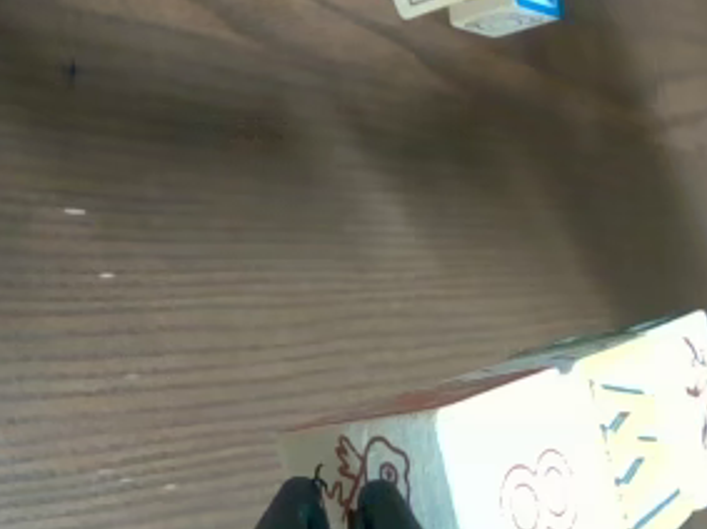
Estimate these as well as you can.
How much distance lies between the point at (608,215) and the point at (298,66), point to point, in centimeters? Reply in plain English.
As the crow flies, the point at (608,215) to the point at (298,66) is 19.2 centimeters.
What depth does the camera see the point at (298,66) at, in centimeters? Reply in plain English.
The camera is separated from the point at (298,66) by 25.0 centimeters.
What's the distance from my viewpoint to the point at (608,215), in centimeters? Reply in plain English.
The point at (608,215) sits 38.0 centimeters from the camera.
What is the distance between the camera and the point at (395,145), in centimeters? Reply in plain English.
From the lens, the point at (395,145) is about 28.0 centimeters away.
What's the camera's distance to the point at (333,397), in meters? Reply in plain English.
The point at (333,397) has a depth from the camera of 0.255 meters.
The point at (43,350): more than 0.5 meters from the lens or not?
no
